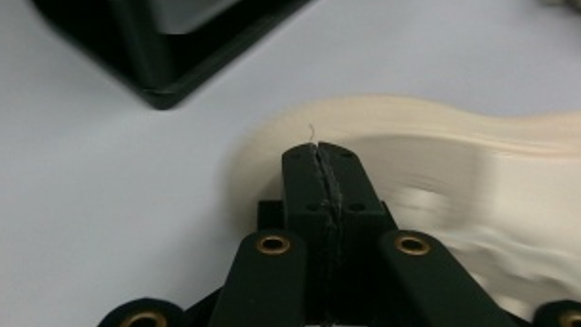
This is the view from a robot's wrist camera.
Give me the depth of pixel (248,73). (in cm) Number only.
24.6
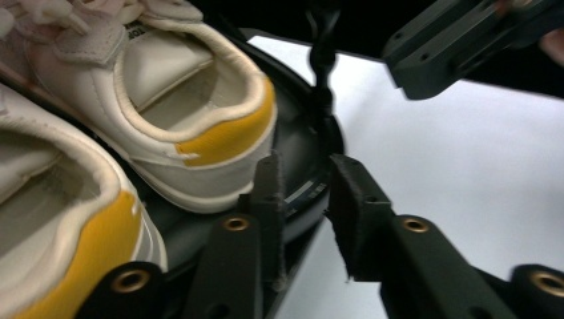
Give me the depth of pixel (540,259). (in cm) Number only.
22.4
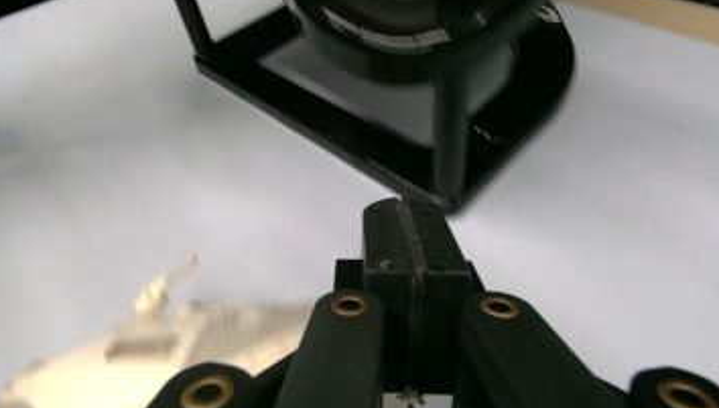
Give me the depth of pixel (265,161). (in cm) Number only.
28.8
